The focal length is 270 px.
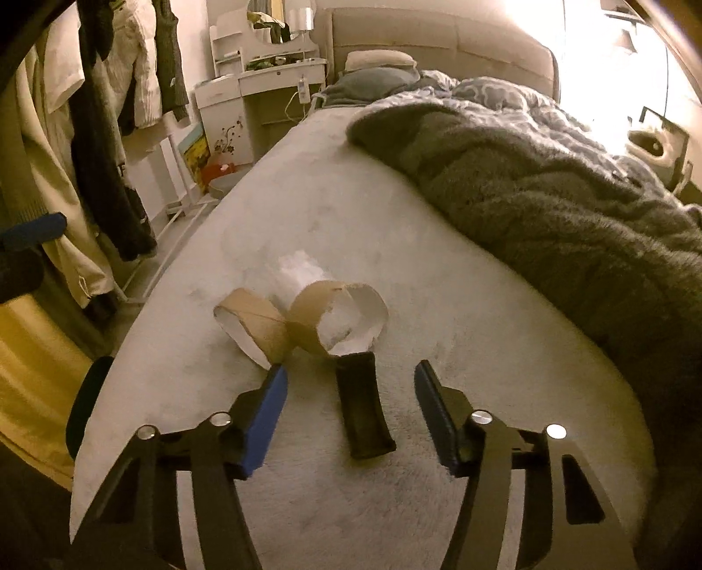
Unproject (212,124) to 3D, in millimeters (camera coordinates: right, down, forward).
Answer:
(-824, -1012, 1208)

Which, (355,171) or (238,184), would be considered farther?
(238,184)

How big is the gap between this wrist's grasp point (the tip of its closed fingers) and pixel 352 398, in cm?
1.6

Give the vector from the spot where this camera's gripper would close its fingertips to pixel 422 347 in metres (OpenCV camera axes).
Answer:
(0.042, -0.005, 0.026)

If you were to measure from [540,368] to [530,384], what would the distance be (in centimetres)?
1.4

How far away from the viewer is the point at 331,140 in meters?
0.47

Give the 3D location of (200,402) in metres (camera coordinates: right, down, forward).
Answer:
(-0.090, 0.065, 0.134)

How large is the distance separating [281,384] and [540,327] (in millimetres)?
168

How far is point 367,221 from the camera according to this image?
25.2cm

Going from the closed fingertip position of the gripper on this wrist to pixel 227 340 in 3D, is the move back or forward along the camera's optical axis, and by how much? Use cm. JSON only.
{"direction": "forward", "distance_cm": 3.7}

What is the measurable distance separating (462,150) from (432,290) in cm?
15.4

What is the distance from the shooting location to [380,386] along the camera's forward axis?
0.460ft

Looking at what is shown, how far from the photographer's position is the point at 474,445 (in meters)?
0.07

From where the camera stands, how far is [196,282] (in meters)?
0.21

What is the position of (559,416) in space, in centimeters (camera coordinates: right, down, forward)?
(12.2, 7.1, 11.1)

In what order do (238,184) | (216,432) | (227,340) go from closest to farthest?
1. (216,432)
2. (227,340)
3. (238,184)

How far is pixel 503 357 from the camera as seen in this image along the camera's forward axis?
0.472 ft

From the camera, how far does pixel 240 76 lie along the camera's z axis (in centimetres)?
101.6

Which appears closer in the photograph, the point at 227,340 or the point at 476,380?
the point at 476,380

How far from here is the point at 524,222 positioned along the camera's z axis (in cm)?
17.5

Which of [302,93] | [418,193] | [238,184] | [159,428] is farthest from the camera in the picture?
[302,93]

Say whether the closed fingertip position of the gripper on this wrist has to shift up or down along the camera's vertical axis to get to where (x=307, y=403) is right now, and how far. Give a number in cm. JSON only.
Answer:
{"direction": "down", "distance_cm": 2.2}

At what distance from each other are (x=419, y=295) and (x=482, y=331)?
0.05 meters

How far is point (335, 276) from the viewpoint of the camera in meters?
0.20

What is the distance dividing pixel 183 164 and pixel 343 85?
879 mm

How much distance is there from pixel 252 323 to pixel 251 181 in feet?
1.06
